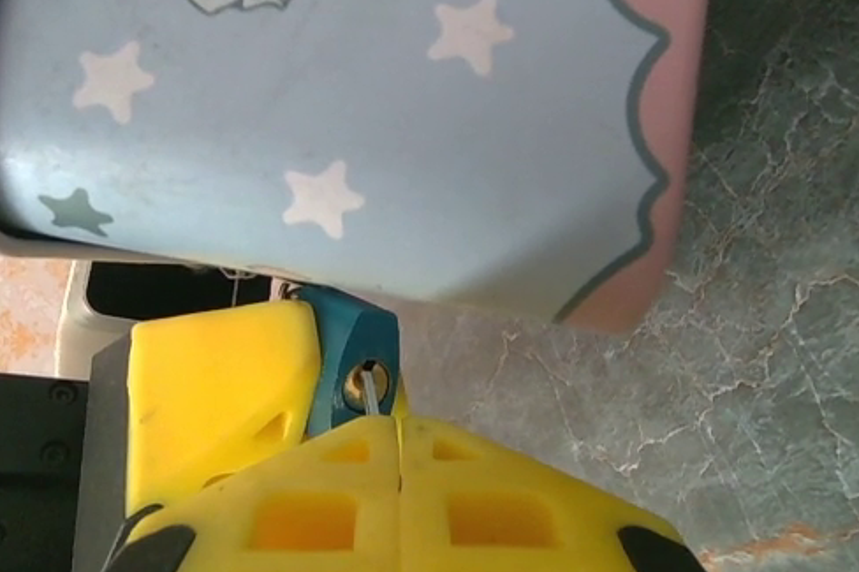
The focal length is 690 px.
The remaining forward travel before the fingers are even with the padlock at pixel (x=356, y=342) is 0.020 metres.
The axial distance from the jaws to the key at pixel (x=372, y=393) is 0.016 metres.
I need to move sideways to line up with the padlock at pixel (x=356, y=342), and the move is 0.008 metres left.
